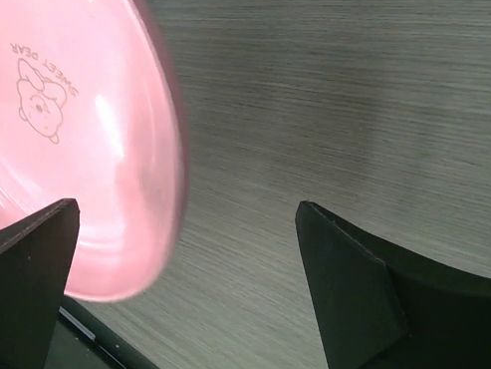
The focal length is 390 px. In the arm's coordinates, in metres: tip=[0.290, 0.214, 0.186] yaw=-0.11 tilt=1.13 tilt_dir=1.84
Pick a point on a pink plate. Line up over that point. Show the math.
Pink plate: pixel (35, 30)
Where the gripper would land: (185, 209)
Gap right in the image: about -0.058 m
Gap up in the image: about 0.076 m
Image right, in the arm's axes = (cos(yaw), sin(yaw)) = (cos(-0.11), sin(-0.11)) = (0.994, -0.110)
Image up, in the arm's axes = (-sin(yaw), cos(yaw)) = (0.110, 0.994)
Move = gap right * image right + gap up * image up = -0.058 * (0.994, -0.110) + 0.076 * (0.110, 0.994) = (-0.049, 0.082) m
Target = tip + move = (0.290, 0.214) + (-0.049, 0.082) = (0.241, 0.296) m
Length of the move = sqrt((-0.049)^2 + 0.082^2) = 0.096 m
Already lined up (within 0.02 m)? 0.096 >= 0.02, so no
